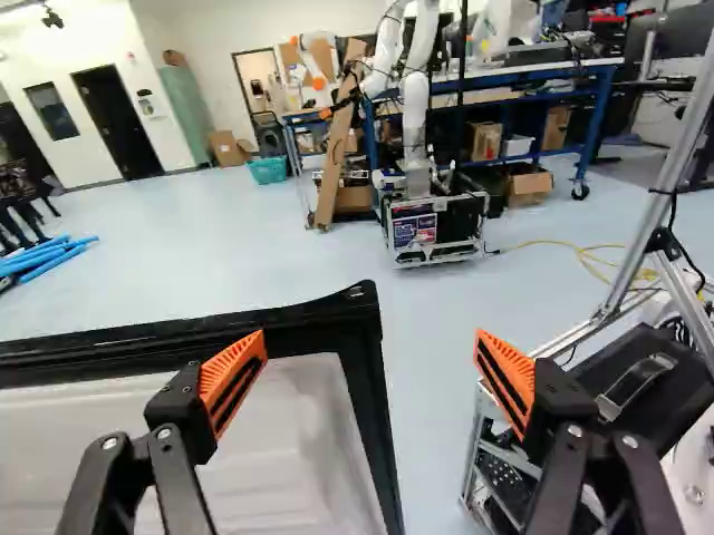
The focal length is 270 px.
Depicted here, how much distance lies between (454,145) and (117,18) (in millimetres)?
6084

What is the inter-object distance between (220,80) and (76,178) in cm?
353.5

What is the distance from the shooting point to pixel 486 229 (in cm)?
202.0

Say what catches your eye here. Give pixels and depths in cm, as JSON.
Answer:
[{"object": "floor", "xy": [434, 334], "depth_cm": 122.5}]

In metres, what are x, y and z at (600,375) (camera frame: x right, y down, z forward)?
(0.372, 0.155, 0.420)

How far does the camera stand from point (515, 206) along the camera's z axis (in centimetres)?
229.6

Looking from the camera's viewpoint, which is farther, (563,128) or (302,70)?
(302,70)

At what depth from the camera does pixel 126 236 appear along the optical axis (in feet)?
9.307

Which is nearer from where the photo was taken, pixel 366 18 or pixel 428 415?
pixel 428 415

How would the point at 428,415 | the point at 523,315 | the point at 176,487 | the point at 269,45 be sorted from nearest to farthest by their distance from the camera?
the point at 176,487
the point at 428,415
the point at 523,315
the point at 269,45

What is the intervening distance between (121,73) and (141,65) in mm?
392

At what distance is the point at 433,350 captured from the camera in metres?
1.157

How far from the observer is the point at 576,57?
1791mm

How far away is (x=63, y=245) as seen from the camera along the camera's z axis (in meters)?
2.523

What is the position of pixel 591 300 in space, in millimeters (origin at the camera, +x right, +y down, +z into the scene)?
(1105, 109, 1302)

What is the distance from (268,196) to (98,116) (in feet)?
14.358

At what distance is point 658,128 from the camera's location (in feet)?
10.674

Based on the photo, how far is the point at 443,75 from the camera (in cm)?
168.4
